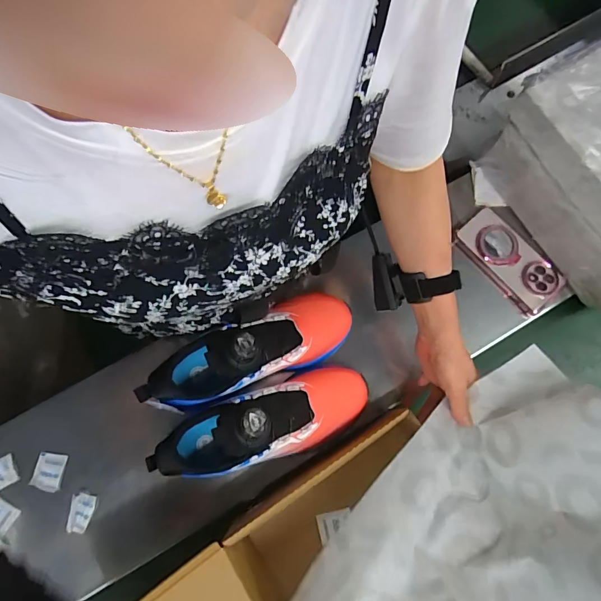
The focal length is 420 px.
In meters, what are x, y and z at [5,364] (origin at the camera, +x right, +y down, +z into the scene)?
(-0.550, 0.120, 0.782)

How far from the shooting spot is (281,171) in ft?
0.824

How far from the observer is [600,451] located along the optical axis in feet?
1.192

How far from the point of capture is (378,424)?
0.475m

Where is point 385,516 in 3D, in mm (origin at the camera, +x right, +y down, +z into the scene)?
(85, 215, 418)

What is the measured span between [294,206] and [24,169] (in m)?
0.155

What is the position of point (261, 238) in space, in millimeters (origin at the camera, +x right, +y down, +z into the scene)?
(-27, -43, 291)

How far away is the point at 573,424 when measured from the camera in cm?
38.7

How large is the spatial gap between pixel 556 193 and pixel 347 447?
0.416m

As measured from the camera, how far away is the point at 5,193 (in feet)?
0.673

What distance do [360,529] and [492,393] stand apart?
0.207 meters

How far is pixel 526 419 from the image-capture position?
42.9 cm

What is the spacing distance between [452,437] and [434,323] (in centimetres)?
13.0

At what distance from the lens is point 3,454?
1.740ft

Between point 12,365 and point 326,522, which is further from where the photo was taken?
point 12,365

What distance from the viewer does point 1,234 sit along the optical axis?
222mm

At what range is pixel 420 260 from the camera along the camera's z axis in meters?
0.449

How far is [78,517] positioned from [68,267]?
403 mm

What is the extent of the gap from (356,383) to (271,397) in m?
0.112

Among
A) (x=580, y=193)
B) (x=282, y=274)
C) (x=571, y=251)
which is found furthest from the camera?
(x=571, y=251)

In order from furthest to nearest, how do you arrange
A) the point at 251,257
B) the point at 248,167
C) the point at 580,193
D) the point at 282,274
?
the point at 580,193 → the point at 282,274 → the point at 251,257 → the point at 248,167

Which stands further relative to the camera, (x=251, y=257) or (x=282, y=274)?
(x=282, y=274)

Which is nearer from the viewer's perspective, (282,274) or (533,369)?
(282,274)
